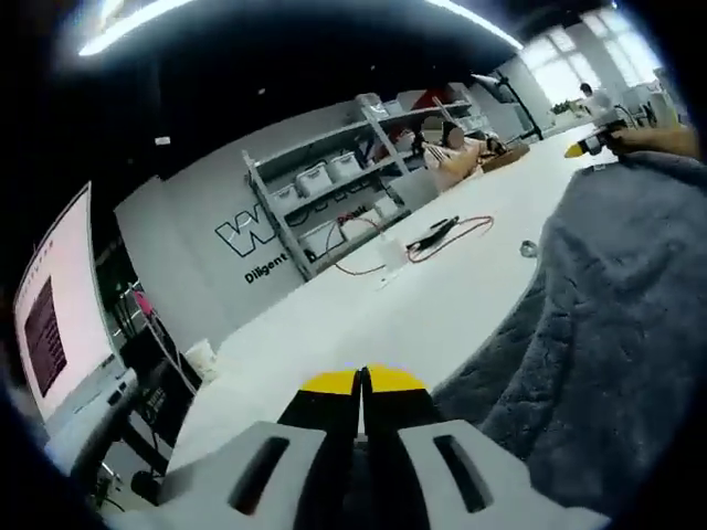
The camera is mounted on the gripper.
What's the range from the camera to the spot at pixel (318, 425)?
About 2.4 inches from the camera.
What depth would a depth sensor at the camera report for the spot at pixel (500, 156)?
42.4 inches or so.
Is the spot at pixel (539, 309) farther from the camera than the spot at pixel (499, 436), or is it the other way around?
The spot at pixel (539, 309) lies farther out.
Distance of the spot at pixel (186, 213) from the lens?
Depth: 72.4 inches.
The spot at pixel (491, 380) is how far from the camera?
It's about 4.6 inches away.
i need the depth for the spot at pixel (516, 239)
Estimated at 10.9 inches.
